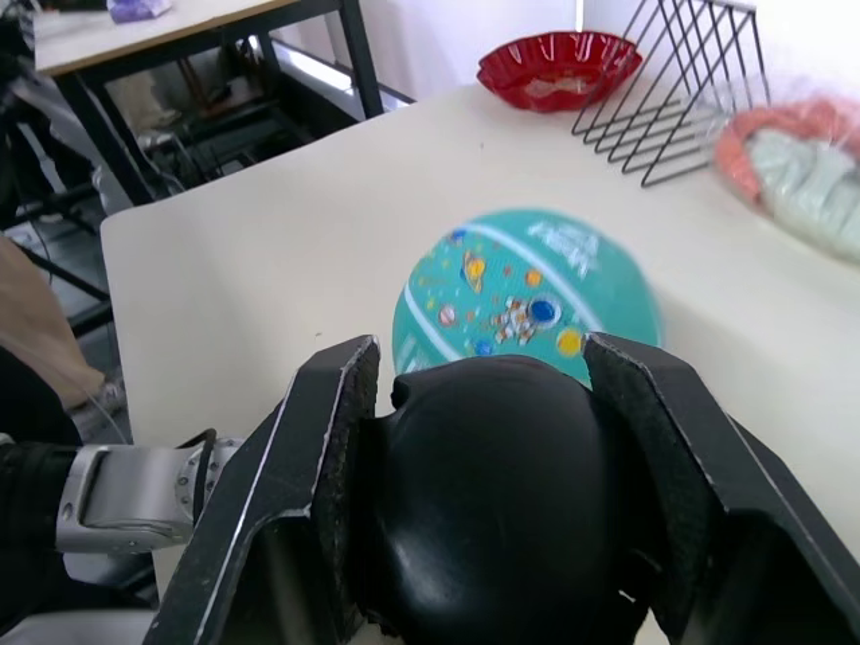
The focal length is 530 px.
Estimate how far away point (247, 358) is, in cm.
48.4
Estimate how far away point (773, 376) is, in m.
0.383
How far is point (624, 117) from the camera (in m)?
0.673
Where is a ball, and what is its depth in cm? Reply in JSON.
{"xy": [524, 281], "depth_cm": 27.3}
